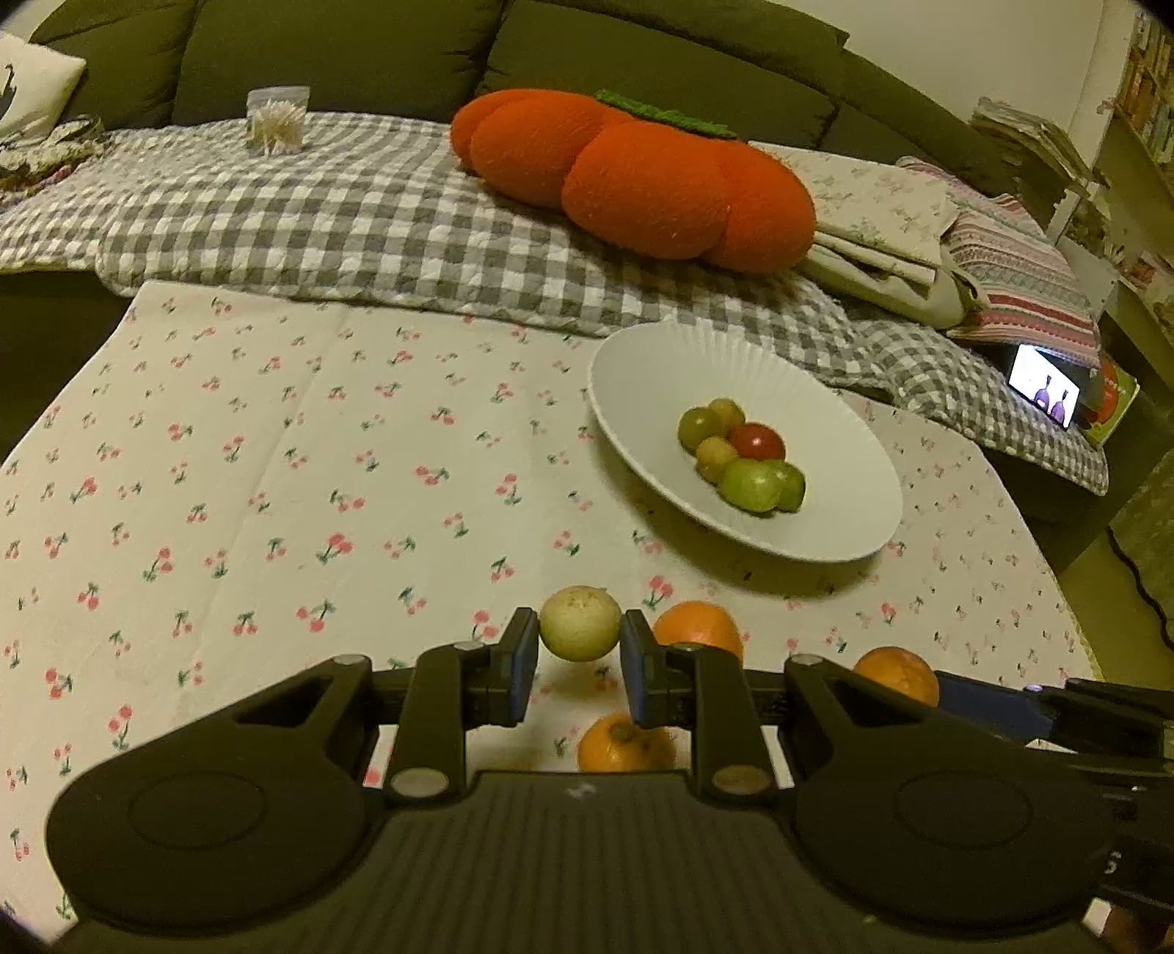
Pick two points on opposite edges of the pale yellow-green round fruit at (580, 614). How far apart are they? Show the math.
Real span ≈ 2.3 cm
Edges: (580, 585), (580, 662)
Apparent span = 662 − 585 = 77 px
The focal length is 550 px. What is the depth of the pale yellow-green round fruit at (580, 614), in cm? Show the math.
Distance from the camera = focal length × real span ÷ apparent span = 550 × 2.3 ÷ 77 = 16.4 cm
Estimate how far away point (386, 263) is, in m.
0.356
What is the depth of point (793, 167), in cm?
63.9
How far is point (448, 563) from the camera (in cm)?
24.1
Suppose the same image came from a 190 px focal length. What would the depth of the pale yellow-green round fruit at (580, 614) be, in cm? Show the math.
Distance from the camera = focal length × real span ÷ apparent span = 190 × 2.3 ÷ 77 = 5.7 cm
